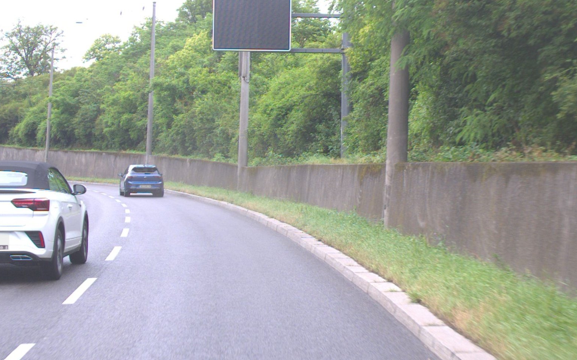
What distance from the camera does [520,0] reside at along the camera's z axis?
15643mm

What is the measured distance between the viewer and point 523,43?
1797cm

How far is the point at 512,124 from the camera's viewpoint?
21022mm

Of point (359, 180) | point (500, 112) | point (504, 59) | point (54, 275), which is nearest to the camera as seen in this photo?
point (54, 275)

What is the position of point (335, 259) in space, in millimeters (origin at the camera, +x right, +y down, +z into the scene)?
(704, 1199, 19248)

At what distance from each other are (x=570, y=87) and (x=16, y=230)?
6604 millimetres

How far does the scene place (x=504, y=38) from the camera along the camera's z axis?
16.9 meters

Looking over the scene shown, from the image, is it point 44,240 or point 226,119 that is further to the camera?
point 226,119

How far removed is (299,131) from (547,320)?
114 feet

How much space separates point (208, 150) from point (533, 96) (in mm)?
56819

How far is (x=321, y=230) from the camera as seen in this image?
24.0 meters

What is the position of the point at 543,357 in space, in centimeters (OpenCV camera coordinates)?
(162, 113, 814)

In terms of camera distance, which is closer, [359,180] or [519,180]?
[519,180]

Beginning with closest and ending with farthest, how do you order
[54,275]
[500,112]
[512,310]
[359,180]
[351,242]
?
[512,310] < [54,275] < [351,242] < [500,112] < [359,180]

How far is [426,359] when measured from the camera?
32.8 feet

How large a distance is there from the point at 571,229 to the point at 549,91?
580cm

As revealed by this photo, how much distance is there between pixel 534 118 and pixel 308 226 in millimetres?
7274

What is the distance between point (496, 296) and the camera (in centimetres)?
1124

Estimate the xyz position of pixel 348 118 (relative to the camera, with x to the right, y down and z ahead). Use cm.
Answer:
(191, -193, 4022)

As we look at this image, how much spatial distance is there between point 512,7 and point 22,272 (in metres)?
7.12

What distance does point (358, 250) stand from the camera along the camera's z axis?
18.8 m

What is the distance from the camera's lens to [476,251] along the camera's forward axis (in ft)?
53.1

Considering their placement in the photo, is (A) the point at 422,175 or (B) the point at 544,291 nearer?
(B) the point at 544,291
